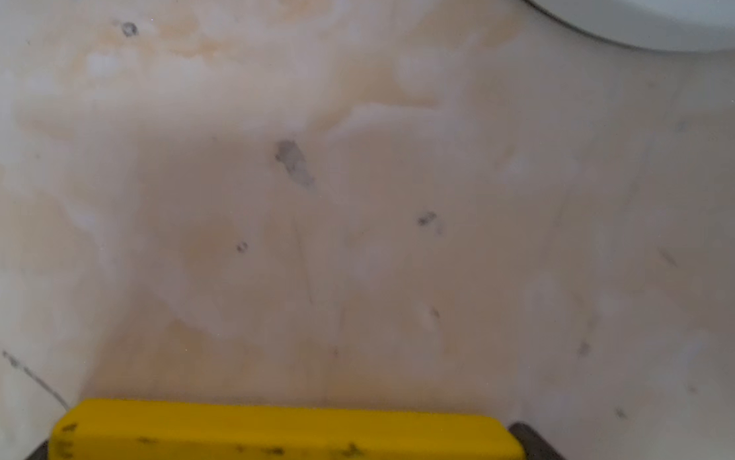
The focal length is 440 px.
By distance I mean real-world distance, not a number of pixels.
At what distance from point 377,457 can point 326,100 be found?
0.218 feet

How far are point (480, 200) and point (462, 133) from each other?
1.4 centimetres

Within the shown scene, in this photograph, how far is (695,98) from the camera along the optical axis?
114 mm

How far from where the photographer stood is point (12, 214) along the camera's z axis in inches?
3.32

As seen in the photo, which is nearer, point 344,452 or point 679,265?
point 344,452

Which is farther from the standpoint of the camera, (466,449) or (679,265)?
(679,265)

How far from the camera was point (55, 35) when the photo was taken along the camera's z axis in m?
0.085

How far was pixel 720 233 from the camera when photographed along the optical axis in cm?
11.7

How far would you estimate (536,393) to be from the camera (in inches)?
4.33

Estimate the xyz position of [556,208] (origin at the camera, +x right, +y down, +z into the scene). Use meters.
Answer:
(0.039, -0.005, 0.109)

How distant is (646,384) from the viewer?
115mm

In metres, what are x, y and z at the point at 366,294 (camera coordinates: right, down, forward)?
(-0.001, 0.013, 0.101)

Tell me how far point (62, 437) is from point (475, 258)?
0.090m

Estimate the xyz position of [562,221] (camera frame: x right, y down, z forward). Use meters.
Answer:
(0.041, -0.002, 0.109)

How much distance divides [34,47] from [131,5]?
23 mm

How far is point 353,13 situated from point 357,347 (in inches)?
2.69

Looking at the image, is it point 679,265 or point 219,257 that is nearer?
point 219,257

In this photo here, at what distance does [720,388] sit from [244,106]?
119mm

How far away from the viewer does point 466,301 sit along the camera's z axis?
0.347ft

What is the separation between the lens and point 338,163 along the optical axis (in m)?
0.099

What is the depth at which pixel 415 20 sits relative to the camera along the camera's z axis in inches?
3.98
